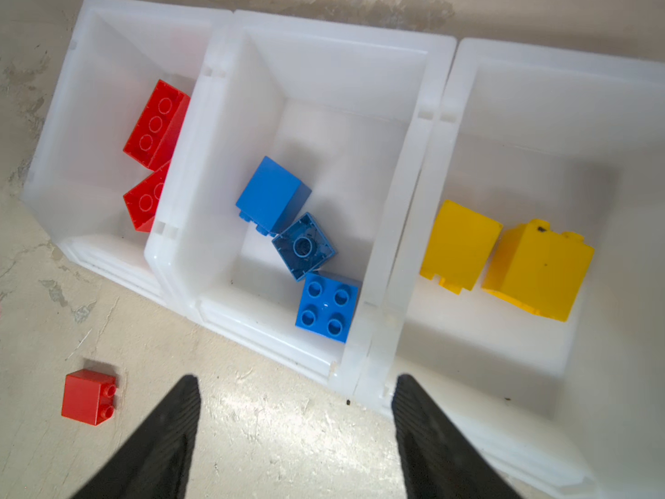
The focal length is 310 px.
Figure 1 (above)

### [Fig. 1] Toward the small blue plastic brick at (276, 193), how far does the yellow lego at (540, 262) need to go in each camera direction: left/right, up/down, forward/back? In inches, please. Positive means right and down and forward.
-6, -1, 2

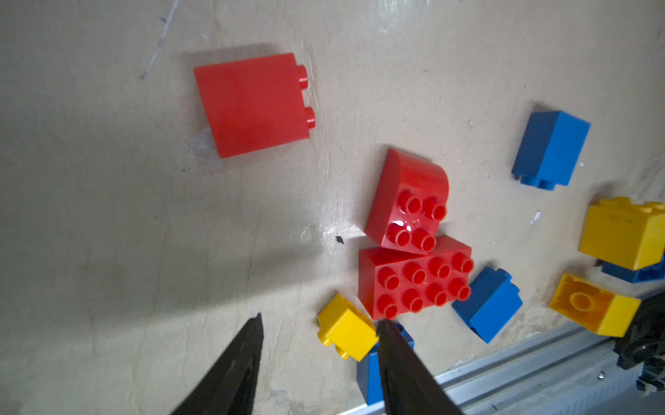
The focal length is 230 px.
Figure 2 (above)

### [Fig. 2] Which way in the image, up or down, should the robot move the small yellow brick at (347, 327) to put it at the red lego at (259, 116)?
up

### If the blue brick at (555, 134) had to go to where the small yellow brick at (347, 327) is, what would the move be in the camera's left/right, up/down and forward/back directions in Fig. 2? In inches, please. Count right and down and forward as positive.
-5, 4, 0

